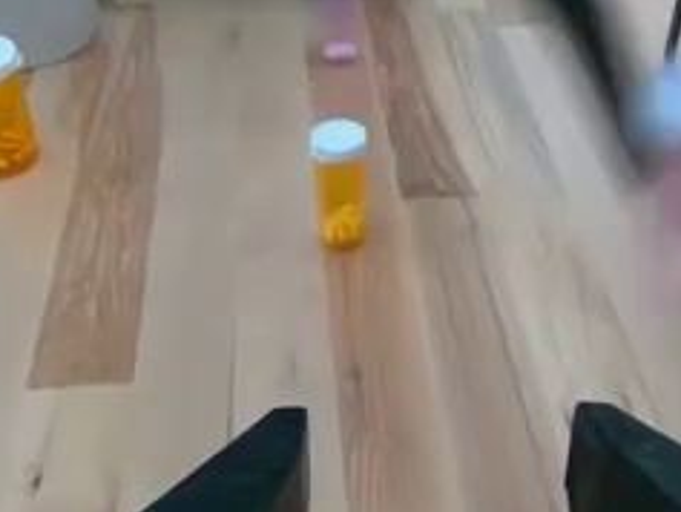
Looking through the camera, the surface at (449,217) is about 48.5 centimeters away.
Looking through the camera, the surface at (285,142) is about 54.2 centimeters away.
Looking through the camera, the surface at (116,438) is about 38.0 centimeters away.
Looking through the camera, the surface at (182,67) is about 61.4 centimeters away.
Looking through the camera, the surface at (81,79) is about 60.5 centimeters away.
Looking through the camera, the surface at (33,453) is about 37.6 centimeters away.
